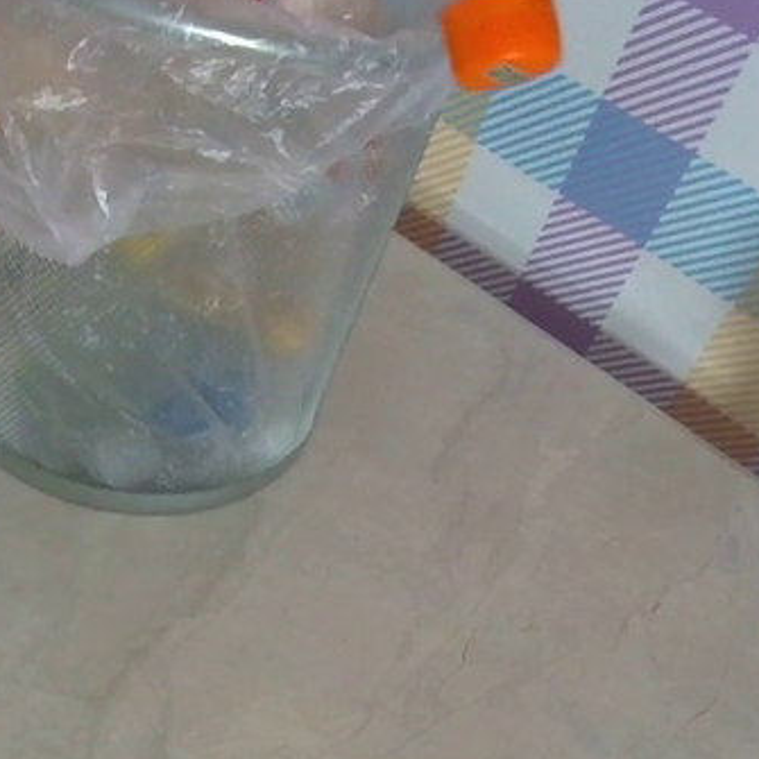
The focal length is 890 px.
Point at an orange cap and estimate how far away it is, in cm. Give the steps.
Position in the image: (501, 28)
Edges: (450, 48), (557, 21)
Span in the image = √((557 - 450)² + (48 - 21)²) = 110 px
Real span ≈ 2.9 cm
Distance = focal length · real span / span in the image = 890 · 2.9 / 110 = 23.5 cm
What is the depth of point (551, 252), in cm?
78.7
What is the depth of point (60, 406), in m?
0.432
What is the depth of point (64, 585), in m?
0.443
